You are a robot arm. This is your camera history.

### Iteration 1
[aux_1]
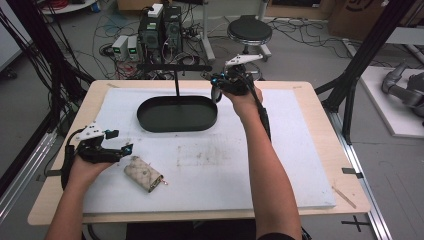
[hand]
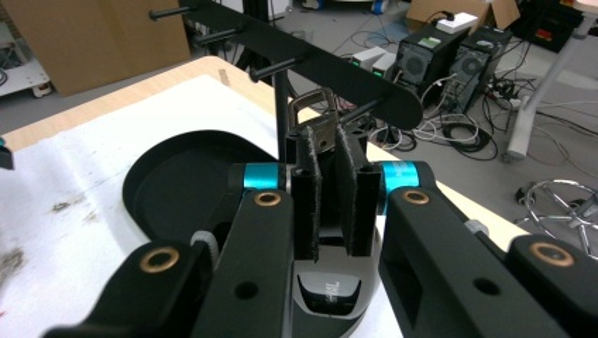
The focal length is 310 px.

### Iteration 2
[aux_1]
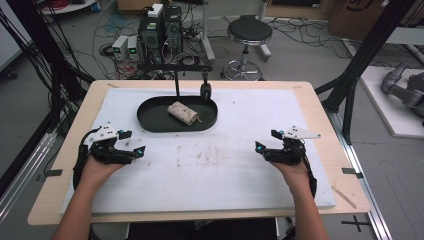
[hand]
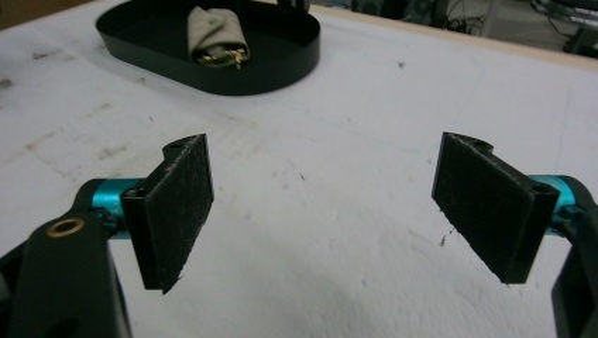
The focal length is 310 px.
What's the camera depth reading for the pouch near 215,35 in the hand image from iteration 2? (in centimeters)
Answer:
It's 31.7 cm away.
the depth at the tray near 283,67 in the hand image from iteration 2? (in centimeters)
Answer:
It's about 27.9 cm away.
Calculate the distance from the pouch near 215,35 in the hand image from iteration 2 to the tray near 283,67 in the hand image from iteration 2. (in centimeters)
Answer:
I get 9.4 cm.
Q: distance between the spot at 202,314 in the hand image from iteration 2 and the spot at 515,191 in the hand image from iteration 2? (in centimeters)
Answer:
I get 14.3 cm.
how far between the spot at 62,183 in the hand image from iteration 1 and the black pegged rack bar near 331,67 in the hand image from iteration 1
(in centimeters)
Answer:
~35.7 cm
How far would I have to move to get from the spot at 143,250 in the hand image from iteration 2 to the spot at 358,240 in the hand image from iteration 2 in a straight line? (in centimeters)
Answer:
That's roughly 12.8 cm.
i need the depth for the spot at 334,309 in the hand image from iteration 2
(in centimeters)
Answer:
Around 15.1 cm.
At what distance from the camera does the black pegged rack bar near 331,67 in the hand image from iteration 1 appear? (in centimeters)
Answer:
Close to 19.9 cm.
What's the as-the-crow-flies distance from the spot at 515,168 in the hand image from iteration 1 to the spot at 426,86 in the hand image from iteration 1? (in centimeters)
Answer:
I get 53.9 cm.
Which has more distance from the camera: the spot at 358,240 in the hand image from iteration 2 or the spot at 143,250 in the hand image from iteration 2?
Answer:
The spot at 358,240 in the hand image from iteration 2 is more distant.
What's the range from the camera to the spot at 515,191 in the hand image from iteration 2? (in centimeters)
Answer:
Around 7.4 cm.
